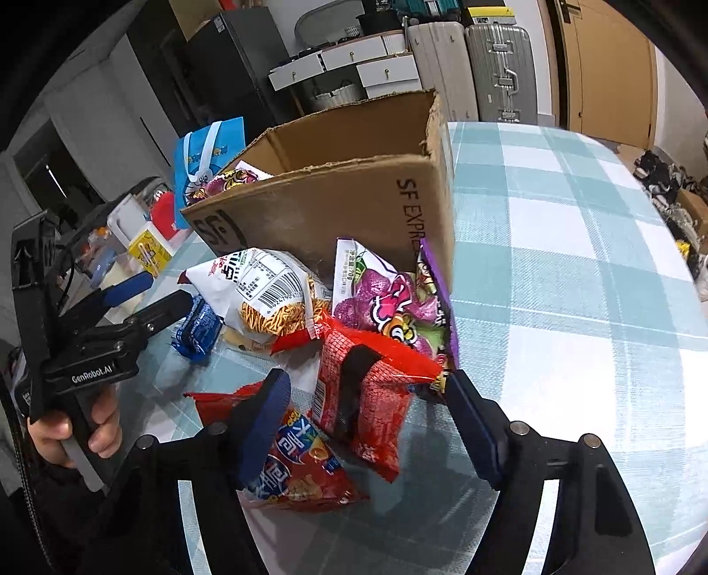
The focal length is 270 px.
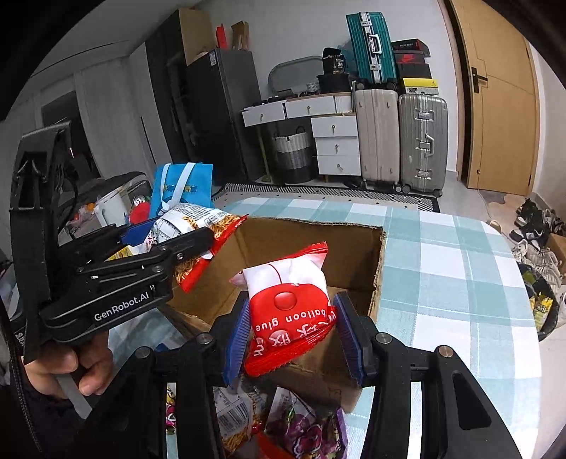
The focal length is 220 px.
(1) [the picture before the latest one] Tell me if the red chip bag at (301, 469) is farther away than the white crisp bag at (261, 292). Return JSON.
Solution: {"answer": false}
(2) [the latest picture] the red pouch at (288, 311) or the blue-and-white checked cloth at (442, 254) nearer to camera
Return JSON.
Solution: {"answer": "red pouch"}
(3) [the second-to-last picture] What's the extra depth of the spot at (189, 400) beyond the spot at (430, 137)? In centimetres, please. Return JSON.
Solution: {"answer_cm": 8.3}
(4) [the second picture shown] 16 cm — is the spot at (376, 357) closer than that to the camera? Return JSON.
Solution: {"answer": true}
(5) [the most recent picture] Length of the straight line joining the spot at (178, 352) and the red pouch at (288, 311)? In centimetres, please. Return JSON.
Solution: {"answer_cm": 5.7}
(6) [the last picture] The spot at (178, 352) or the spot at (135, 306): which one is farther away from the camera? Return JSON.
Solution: {"answer": "spot at (135, 306)"}
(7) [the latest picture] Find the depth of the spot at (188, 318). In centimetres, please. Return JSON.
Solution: {"answer_cm": 16.1}
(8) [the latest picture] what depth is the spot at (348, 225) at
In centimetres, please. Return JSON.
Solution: {"answer_cm": 23.1}
